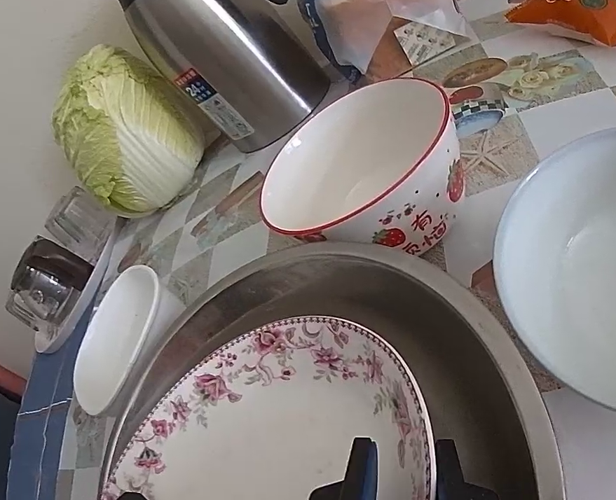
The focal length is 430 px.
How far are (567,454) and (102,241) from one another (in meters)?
0.634

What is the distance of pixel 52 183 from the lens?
2.209 ft

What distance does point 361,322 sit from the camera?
174 mm

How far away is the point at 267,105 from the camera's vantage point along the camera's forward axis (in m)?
0.410

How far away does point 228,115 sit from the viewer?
41.8cm

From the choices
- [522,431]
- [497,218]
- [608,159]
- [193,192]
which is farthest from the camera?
[193,192]

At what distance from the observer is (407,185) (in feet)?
0.584

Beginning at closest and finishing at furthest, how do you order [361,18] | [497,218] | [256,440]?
[256,440]
[497,218]
[361,18]

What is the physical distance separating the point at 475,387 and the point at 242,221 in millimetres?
282

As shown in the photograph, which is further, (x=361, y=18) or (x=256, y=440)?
(x=361, y=18)

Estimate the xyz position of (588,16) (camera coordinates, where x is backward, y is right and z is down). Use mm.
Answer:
(-227, 181, -181)

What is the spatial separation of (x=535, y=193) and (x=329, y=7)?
25.1 centimetres

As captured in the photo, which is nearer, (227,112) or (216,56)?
(216,56)

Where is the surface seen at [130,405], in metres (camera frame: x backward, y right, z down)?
(-0.219, -0.104, 0.081)

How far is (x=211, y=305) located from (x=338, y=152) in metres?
0.123

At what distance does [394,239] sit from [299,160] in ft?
0.305

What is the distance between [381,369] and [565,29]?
29.3cm

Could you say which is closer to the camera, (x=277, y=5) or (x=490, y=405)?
(x=490, y=405)

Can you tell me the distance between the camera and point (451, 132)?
0.189 m

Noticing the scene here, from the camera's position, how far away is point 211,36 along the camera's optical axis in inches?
14.27

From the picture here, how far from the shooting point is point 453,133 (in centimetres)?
19.1

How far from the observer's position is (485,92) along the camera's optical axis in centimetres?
27.9

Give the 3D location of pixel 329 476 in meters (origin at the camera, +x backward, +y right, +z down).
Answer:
(-0.147, 0.006, 0.085)
